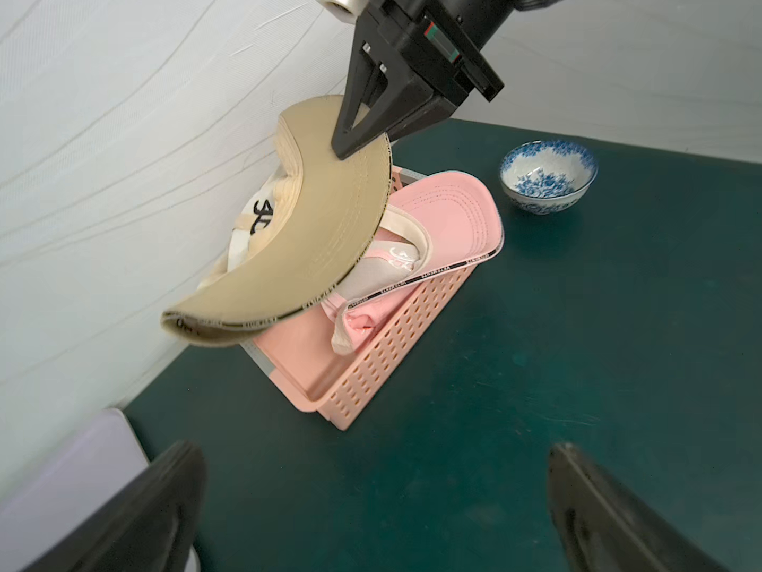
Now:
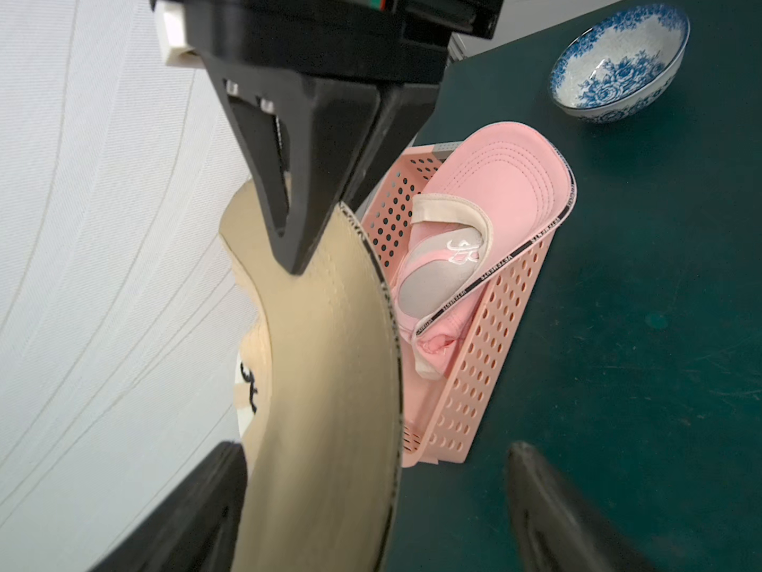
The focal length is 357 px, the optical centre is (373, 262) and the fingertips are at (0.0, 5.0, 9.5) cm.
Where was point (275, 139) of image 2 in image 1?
[366, 82]
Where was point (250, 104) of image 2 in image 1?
[371, 61]
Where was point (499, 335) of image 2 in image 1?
[407, 335]
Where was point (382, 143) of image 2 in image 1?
[421, 116]
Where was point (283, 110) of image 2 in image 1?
[391, 75]
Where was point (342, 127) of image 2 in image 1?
[411, 99]
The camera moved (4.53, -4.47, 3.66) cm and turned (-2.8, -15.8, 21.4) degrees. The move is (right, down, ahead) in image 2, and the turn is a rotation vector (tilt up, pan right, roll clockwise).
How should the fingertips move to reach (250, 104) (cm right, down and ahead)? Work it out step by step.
Match in image 1: (371, 61)
Lens distortion: small
Without the rotation = (371, 61) rotated by (2.8, 15.8, -21.4) degrees = (390, 33)
Parallax in x = 390 − 250 = 140 px
Pixels from centre = 390 − 373 = 17 px
Depth = (focal length × move right − pixels from centre × move ahead) ÷ parallax = (357 × 4.53 − 17 × 3.66) ÷ 140 = (1617.21 − 62.22) ÷ 140 = 1554.99 ÷ 140 = 11.1 cm
Right of the camera ≈ -3.8 cm
Down from the camera ≈ -4.6 cm
Offset = (right, down, depth) − fingertips = (-3.8, -4.6, 11.1) − (0.0, 5.0, 9.5) = (-3.8, -9.6, 1.6) cm
Is that point where the fingertips would close? no
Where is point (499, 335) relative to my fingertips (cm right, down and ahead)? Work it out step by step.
Match in image 1: (407, 335)
Lens distortion: small
Without the rotation = (407, 335) rotated by (2.8, 15.8, -21.4) degrees = (532, 284)
Parallax in y = 284 − 335 = -51 px
Pixels from centre = 284 − 262 = 22 px
Depth = (focal length × move down − pixels from centre × move ahead) ÷ parallax = (357 × (-4.47) − 22 × 3.66) ÷ (-51) = (-1595.79 − 80.52) ÷ (-51) = -1676.31 ÷ (-51) = 32.9 cm
Right of the camera ≈ 11.6 cm
Down from the camera ≈ 6.4 cm
Offset = (right, down, depth) − fingertips = (11.6, 6.4, 32.9) − (0.0, 5.0, 9.5) = (11.6, 1.4, 23.4) cm
Is that point where the fingertips would close? no
